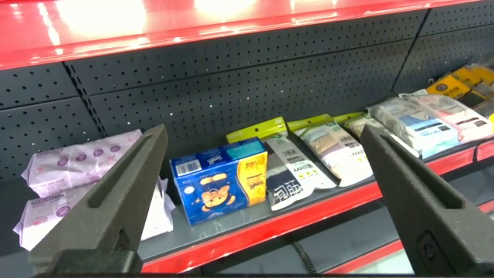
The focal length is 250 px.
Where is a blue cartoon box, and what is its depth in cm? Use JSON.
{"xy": [218, 174], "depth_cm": 42.0}
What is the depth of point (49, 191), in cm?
48.9
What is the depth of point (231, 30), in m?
0.20
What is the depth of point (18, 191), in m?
0.53
